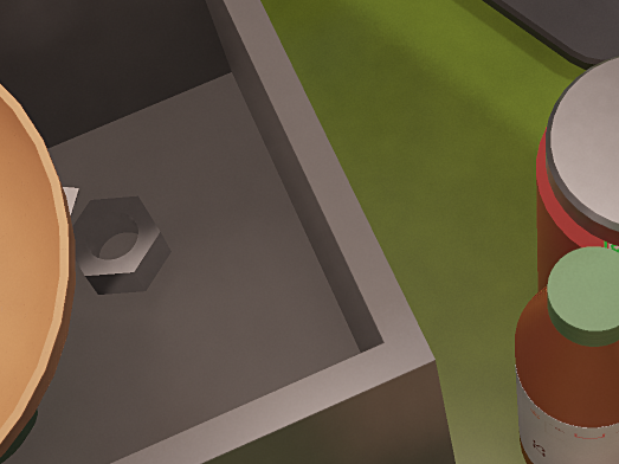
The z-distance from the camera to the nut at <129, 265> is 60 cm.
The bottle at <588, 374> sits 45 cm from the camera.
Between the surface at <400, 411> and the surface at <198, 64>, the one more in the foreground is the surface at <400, 411>.
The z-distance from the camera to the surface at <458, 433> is 57 cm.
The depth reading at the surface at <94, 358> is 61 cm.
